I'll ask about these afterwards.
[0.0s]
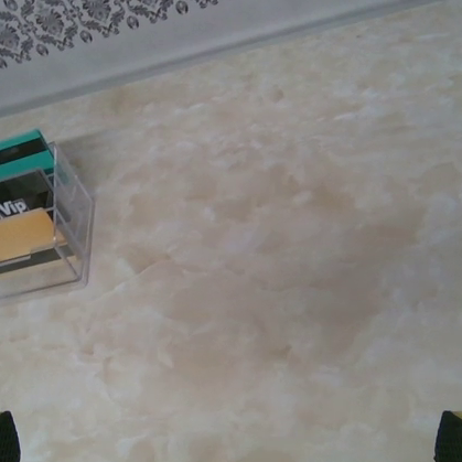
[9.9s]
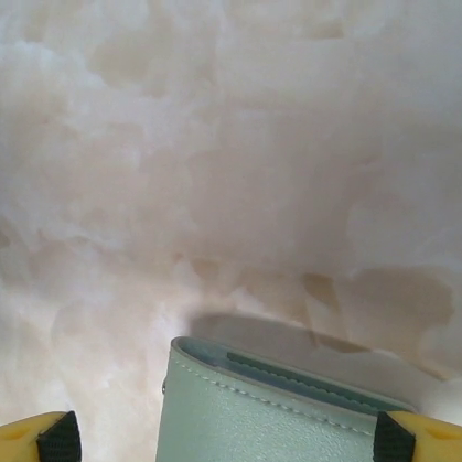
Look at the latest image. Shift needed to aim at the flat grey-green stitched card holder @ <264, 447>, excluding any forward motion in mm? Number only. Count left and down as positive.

[-10, 21]

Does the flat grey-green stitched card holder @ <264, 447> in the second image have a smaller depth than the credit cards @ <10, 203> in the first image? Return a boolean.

true

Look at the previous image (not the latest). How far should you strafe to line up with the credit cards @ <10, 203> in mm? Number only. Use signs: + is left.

189

